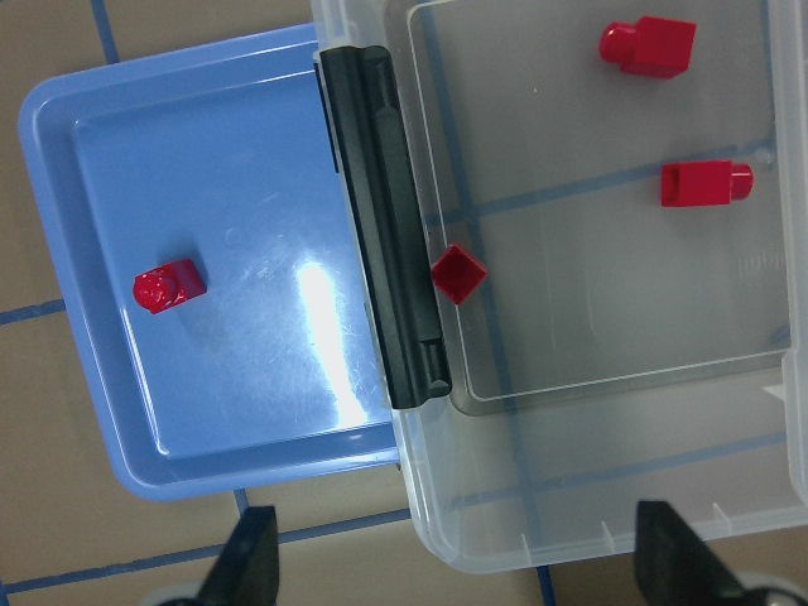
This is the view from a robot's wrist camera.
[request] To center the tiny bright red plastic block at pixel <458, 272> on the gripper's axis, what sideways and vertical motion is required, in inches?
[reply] Right 0.8 in, up 2.1 in.
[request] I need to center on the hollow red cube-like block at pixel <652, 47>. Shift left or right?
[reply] Right.
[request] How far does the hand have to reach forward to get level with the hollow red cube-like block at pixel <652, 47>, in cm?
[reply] 26.2 cm.
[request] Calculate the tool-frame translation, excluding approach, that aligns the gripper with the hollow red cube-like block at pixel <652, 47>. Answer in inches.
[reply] Right 6.0 in, up 8.0 in.
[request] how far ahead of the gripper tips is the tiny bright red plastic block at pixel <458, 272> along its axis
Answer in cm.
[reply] 25.1 cm.
